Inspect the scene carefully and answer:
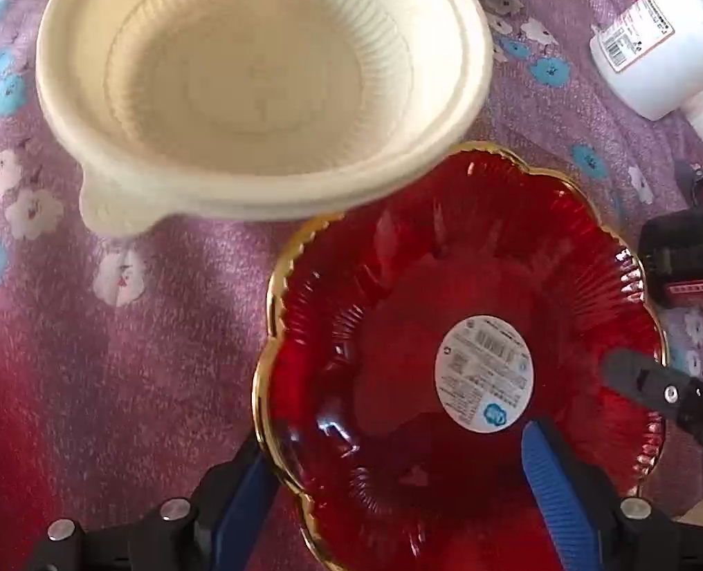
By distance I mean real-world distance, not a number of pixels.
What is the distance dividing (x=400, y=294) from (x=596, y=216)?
0.091 m

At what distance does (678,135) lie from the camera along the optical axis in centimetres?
27.4

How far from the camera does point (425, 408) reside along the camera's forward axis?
0.141 metres

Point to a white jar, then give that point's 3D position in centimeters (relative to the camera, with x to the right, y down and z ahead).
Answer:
(665, 45), at (20.3, -16.9, 19.4)

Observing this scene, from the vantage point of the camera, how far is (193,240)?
5.06 inches

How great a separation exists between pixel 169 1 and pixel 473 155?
0.136 m

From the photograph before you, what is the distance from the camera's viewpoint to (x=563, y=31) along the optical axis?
0.249 metres

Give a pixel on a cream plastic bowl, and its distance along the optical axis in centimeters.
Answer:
[264,72], 15.0 centimeters

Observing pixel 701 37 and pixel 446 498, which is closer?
pixel 446 498

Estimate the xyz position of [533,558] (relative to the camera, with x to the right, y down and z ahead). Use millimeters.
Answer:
(59, 93, 112)

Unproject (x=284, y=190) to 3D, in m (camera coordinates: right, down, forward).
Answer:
(-0.016, -0.022, 0.099)

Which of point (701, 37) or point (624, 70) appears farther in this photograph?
point (624, 70)

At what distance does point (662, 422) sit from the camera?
135 mm

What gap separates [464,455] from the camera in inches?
5.47

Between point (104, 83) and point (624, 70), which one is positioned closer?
point (104, 83)

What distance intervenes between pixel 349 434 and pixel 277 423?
0.032 meters

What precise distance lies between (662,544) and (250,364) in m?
0.115

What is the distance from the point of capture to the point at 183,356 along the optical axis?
118 mm

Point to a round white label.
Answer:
(451,390)

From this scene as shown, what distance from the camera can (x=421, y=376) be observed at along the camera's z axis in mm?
143
